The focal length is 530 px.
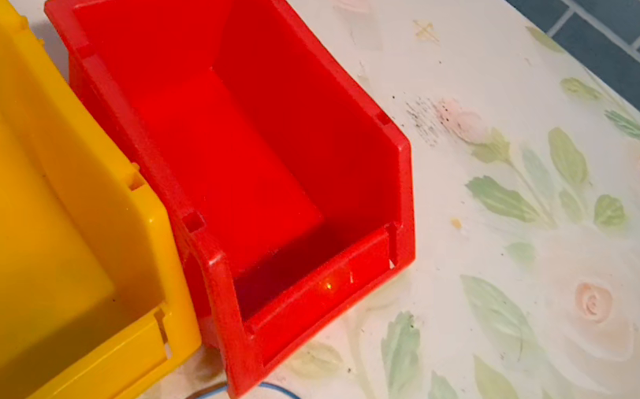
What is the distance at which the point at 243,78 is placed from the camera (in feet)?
1.022

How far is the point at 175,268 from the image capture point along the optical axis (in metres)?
0.202

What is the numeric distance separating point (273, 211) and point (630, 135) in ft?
1.070

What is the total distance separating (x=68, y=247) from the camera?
24.5 centimetres

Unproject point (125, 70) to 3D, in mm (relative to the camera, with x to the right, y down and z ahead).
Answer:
(-108, -66, 274)

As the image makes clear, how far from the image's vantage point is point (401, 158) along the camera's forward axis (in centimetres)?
25.7

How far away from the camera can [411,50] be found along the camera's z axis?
1.386 feet

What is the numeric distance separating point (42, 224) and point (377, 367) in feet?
0.590

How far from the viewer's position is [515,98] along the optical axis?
1.439ft

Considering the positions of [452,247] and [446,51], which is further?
[446,51]

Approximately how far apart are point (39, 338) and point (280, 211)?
0.447 ft

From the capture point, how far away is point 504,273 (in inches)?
13.71

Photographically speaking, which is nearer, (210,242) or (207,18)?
(210,242)

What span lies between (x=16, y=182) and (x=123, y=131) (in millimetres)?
88

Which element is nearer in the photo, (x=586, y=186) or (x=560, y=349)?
(x=560, y=349)

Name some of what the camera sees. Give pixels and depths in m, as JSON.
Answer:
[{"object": "red bin", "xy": [394, 153], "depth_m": 0.257}]

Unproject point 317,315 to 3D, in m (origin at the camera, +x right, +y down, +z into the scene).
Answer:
(-0.004, 0.048, 0.248)

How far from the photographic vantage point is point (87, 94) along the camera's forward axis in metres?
0.218
